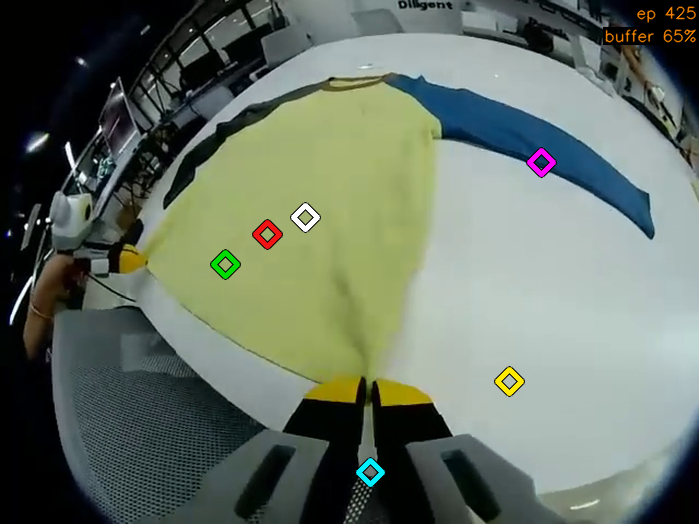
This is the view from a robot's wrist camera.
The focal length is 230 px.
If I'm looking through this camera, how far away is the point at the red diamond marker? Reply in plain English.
18.8cm or so.
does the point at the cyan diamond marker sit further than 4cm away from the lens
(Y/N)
Y
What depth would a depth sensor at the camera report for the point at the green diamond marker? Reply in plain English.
Depth: 18.7cm.
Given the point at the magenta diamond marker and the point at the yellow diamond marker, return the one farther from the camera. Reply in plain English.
My answer is the point at the magenta diamond marker.
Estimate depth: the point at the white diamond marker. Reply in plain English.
18.3cm.
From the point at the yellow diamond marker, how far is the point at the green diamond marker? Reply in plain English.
24.1cm
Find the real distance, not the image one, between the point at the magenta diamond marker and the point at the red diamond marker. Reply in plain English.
Roughly 27.6cm.
